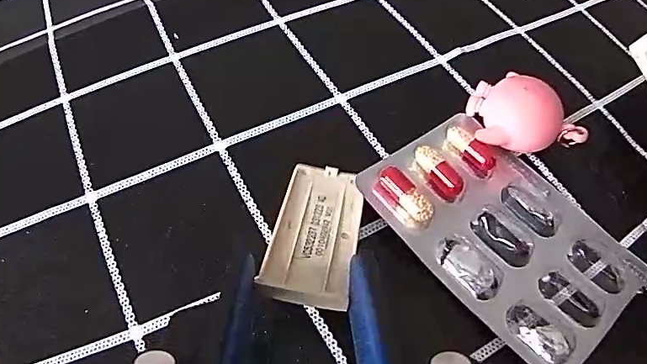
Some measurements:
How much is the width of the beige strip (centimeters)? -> About 2.4 centimetres
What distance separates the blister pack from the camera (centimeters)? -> About 15.0 centimetres
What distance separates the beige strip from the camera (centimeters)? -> About 14.5 centimetres
